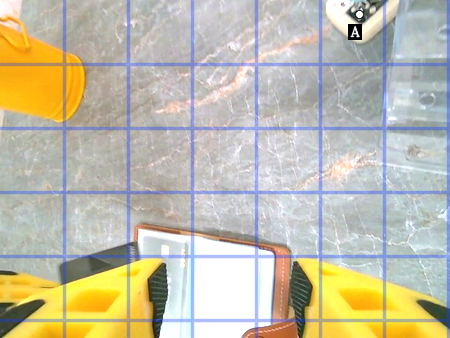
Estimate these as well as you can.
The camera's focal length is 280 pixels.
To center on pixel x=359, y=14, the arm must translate right.
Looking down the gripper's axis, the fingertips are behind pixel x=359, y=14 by 5.3 inches.
